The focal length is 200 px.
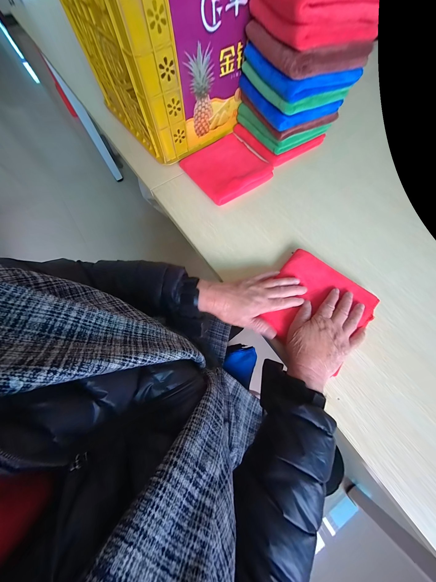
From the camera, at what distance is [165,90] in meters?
0.406

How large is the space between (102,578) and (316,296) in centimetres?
36.7

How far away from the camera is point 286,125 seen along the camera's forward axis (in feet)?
1.403

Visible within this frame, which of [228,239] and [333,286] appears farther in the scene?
[228,239]

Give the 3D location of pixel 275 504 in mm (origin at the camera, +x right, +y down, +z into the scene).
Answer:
(59, 218, 204)

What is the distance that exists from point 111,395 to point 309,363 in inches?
9.73

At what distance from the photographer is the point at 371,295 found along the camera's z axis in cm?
35.2

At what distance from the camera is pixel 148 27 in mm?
329

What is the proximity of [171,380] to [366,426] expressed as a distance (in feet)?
1.042

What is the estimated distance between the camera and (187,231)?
1.519 feet

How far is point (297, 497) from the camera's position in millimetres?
203

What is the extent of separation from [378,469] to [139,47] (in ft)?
2.492

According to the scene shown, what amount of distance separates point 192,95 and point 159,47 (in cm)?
9.9

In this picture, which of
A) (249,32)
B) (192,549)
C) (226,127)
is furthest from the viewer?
(226,127)

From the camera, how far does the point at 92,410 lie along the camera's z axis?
135 mm

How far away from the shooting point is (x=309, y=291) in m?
0.357

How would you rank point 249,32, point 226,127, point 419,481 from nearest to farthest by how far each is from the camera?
point 419,481 → point 249,32 → point 226,127

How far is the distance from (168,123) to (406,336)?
0.654 m

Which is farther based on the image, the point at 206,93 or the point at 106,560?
the point at 206,93

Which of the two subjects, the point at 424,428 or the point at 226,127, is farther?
the point at 226,127

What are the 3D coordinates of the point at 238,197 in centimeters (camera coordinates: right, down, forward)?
(5.0, -22.5, 47.7)

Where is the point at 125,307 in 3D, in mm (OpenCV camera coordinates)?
(-96, 17, 206)

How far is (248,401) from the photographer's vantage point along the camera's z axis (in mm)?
461
